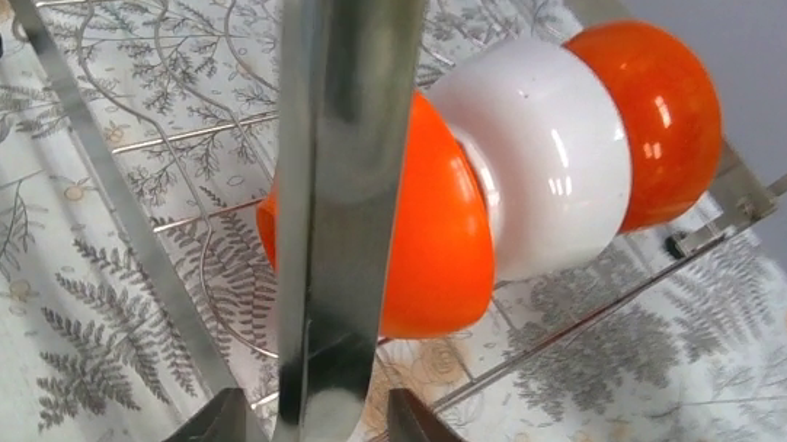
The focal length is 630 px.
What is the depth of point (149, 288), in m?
0.297
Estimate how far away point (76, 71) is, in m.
0.332
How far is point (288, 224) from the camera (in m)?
0.102
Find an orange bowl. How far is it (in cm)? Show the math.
Position in the image: (649, 69)
Edges: (626, 20), (683, 211)
Apparent span = √((683 - 626)² + (211 - 20)²) = 199 px
True span ≈ 8.9 cm
Distance = focal length · true span / apparent span = 630 · 8.9 / 199 = 28.2 cm
